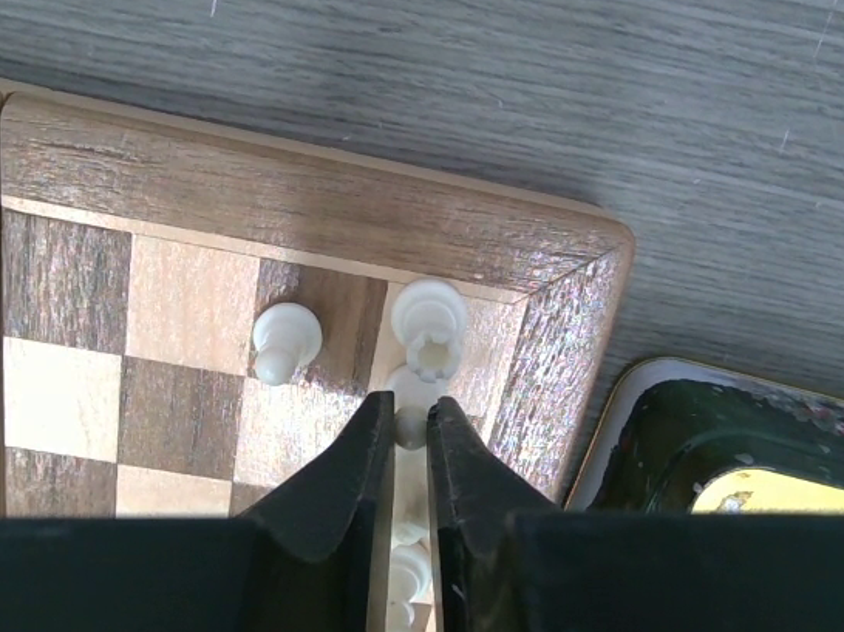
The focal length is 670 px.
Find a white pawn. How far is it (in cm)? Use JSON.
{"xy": [286, 328], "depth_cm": 15.4}
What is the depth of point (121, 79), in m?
0.163
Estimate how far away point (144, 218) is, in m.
0.149
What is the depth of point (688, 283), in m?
0.183
